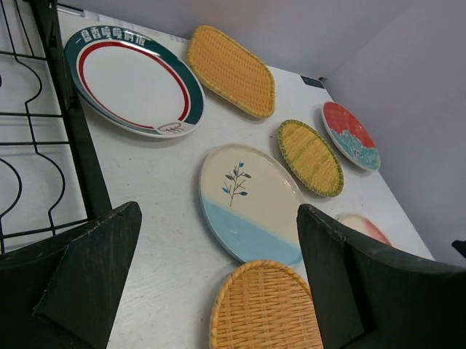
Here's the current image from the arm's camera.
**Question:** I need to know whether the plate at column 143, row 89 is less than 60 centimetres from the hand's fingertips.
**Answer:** yep

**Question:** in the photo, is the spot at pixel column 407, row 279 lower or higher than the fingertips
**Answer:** lower

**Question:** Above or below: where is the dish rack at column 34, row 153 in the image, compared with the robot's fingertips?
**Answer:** above

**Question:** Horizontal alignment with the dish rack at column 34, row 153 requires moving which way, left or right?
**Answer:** left

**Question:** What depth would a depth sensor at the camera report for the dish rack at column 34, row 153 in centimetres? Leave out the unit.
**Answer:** 28.5

